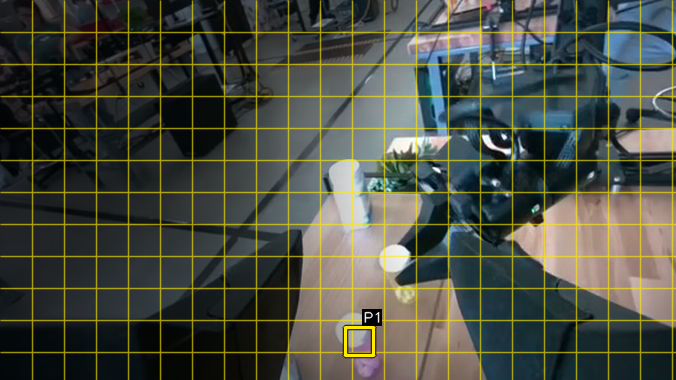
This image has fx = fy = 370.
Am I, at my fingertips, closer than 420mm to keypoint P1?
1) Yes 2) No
1
